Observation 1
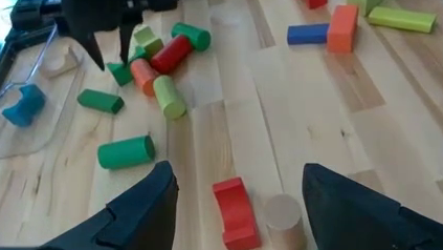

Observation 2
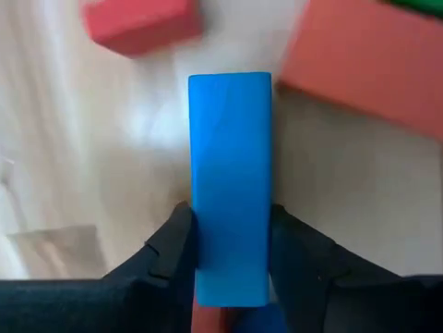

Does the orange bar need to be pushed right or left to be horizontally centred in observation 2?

left

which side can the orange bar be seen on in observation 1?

right

